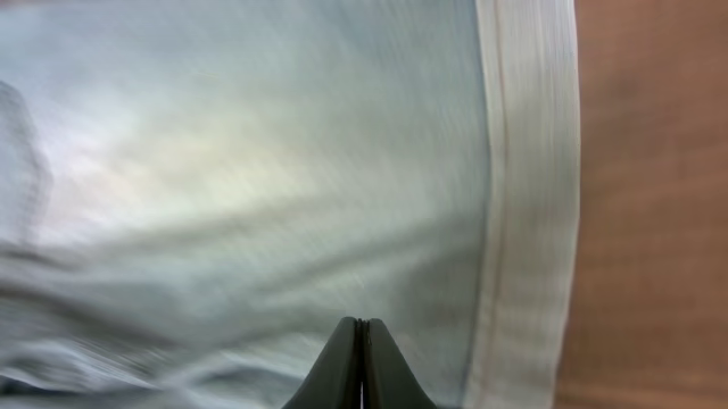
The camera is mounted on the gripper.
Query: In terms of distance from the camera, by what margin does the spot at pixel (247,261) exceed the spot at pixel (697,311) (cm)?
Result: 6.4 cm.
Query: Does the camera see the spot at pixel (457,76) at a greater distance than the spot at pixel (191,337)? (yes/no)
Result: No.
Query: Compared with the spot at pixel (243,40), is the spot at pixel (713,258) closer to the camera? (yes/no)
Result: Yes.
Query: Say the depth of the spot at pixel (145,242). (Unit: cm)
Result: 22.9 cm.
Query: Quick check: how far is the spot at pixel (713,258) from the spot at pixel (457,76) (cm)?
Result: 12.2 cm.
